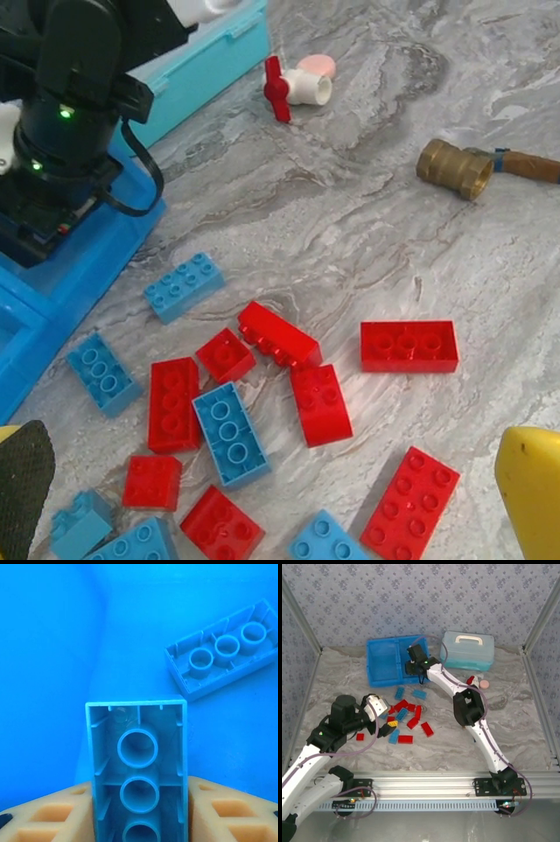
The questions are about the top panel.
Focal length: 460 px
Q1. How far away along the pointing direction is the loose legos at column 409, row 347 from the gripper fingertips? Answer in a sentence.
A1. In the pointing direction, the distance still to close between the jaws and the loose legos at column 409, row 347 is 200 millimetres.

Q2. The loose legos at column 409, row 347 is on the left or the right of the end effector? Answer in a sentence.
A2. For alignment with the loose legos at column 409, row 347, the direction of travel is right.

